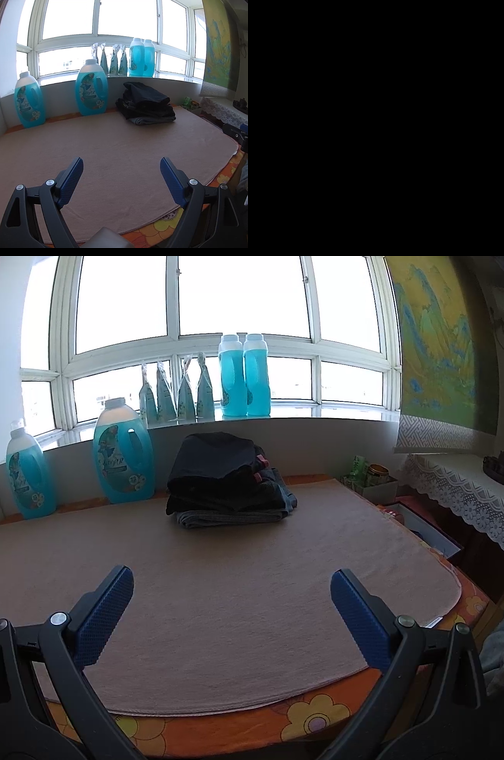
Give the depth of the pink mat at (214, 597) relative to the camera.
30.2cm
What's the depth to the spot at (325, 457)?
74.4cm
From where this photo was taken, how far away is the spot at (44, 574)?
29.9cm
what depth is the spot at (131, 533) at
44.2cm
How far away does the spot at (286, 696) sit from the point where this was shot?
17.5cm
